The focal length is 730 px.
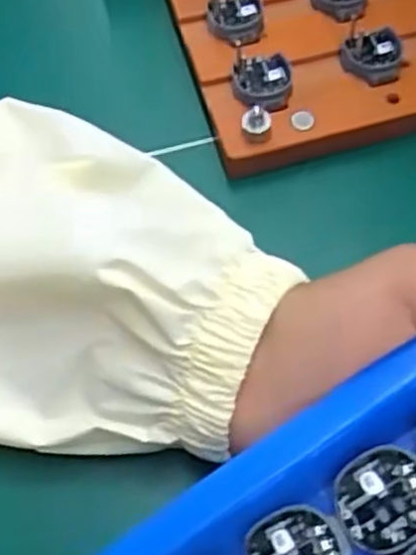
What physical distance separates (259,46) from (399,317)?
16.3 centimetres

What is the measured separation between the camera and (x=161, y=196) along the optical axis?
236mm

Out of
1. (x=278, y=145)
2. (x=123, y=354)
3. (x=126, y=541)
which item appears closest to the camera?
(x=126, y=541)

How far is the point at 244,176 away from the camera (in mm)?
306

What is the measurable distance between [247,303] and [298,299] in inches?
0.61

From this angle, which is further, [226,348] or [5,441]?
[5,441]

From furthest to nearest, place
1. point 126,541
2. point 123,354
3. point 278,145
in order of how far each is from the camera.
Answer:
1. point 278,145
2. point 123,354
3. point 126,541

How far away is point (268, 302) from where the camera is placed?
22.1cm

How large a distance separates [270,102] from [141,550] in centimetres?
17.7

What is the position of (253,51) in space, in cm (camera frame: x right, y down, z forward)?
(2.0, -10.1, 31.8)

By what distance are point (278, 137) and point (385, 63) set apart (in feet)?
0.201

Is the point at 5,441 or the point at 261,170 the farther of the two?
the point at 261,170

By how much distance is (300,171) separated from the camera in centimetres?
30.6

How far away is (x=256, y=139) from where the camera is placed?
29.2 cm

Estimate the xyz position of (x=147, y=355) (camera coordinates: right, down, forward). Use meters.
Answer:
(-0.019, 0.024, 0.229)

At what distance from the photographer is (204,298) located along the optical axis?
0.730 ft

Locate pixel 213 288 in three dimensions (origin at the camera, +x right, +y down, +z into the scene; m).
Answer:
(0.002, 0.003, 0.223)

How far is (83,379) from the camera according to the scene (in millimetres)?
240

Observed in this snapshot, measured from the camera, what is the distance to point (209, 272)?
22.4 cm

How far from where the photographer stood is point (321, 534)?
0.689 feet

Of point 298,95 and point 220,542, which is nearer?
point 220,542
